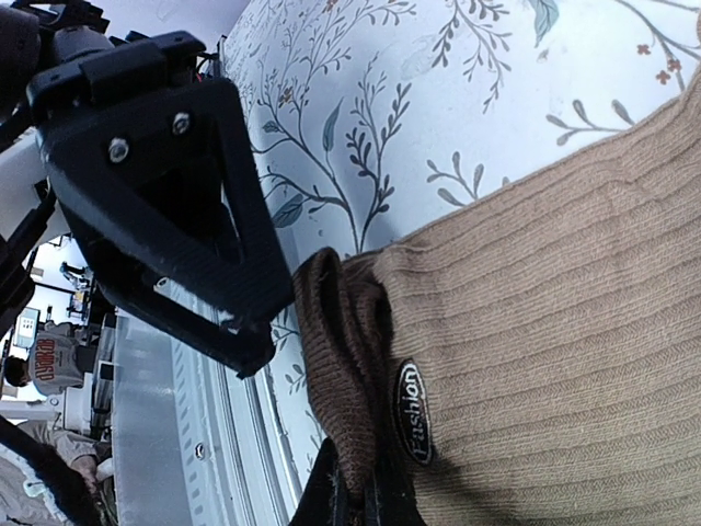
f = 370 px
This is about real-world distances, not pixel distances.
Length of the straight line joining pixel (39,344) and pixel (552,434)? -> Going straight from pixel (39,344) to pixel (552,434) covers 267.9 cm.
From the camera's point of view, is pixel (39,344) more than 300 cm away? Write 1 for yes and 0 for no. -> 0
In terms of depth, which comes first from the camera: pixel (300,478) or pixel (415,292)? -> For pixel (300,478) versus pixel (415,292), closer to the camera is pixel (415,292).
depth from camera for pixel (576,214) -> In this image, the depth of pixel (576,214) is roughly 7.4 cm.
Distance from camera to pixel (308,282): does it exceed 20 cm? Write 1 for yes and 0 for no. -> 0
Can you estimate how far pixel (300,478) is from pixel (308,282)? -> Pixel (300,478) lies at a distance from pixel (308,282) of about 7.6 cm.
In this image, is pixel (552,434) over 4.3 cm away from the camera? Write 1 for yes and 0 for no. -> 1
